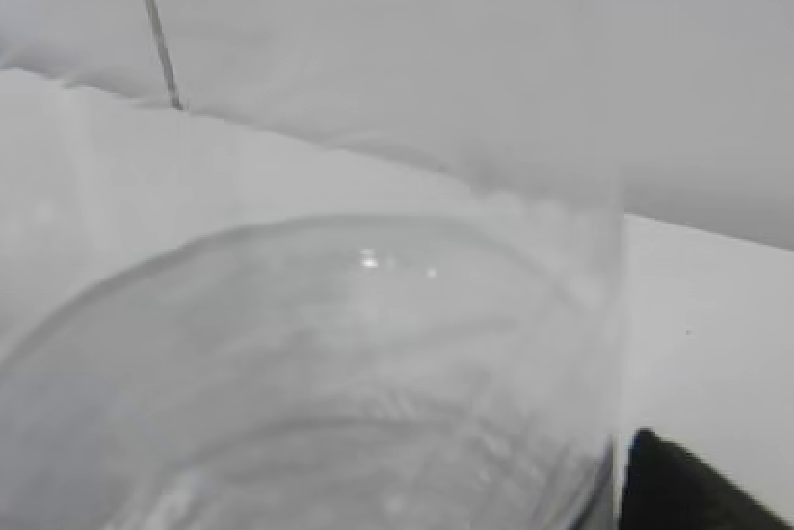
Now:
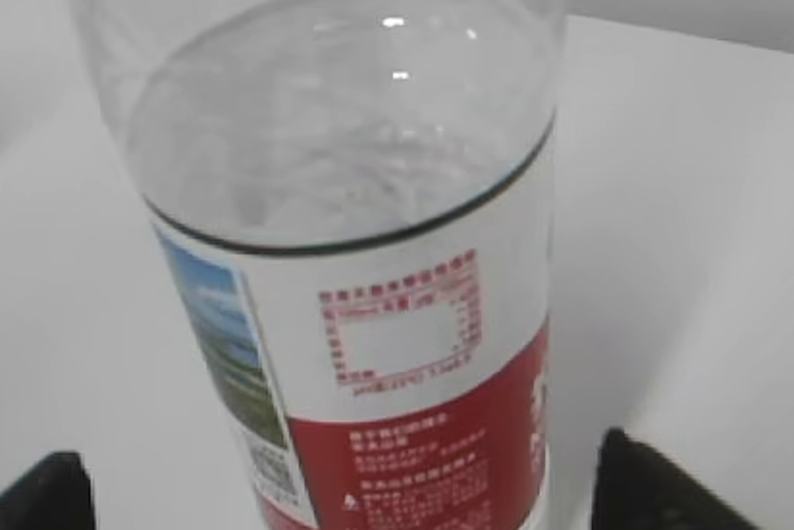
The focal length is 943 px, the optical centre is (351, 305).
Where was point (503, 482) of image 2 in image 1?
out of view
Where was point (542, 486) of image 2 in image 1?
out of view
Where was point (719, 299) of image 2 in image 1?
out of view
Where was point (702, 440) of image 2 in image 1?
out of view
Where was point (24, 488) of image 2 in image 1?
on the gripper
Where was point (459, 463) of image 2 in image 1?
out of view
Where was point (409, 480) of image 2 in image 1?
out of view
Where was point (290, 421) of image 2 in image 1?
out of view
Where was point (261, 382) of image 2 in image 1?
out of view
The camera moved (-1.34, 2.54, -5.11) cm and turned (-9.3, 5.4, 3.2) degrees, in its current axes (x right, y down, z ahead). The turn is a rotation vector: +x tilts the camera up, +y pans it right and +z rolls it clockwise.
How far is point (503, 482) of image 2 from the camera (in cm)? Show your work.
Match in image 1: out of view, so can't triangulate
Estimated depth: about 17.3 cm
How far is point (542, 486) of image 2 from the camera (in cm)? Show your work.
Match in image 1: out of view, so can't triangulate
Estimated depth: about 19.7 cm
